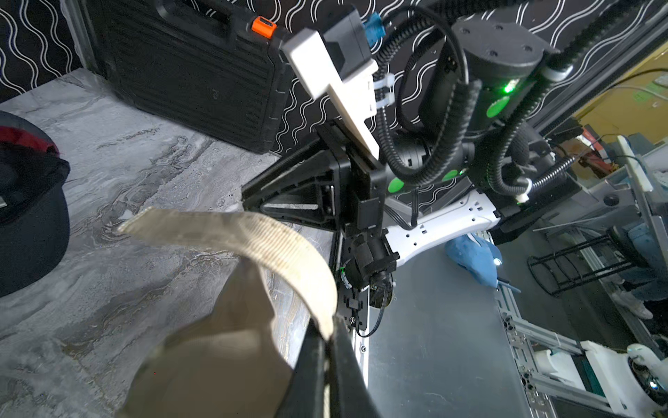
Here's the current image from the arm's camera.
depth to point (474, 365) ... 535 mm
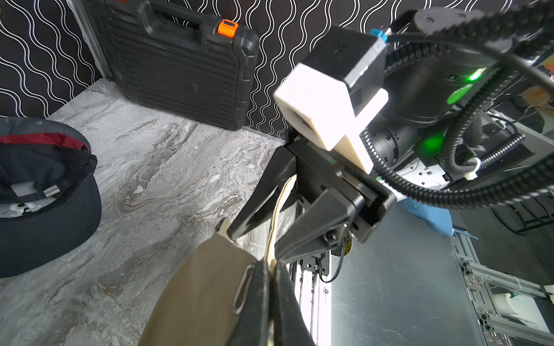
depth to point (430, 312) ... 489 mm
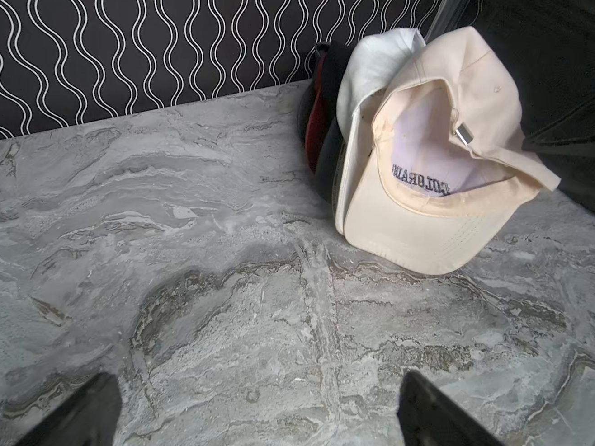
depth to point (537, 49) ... 529 mm
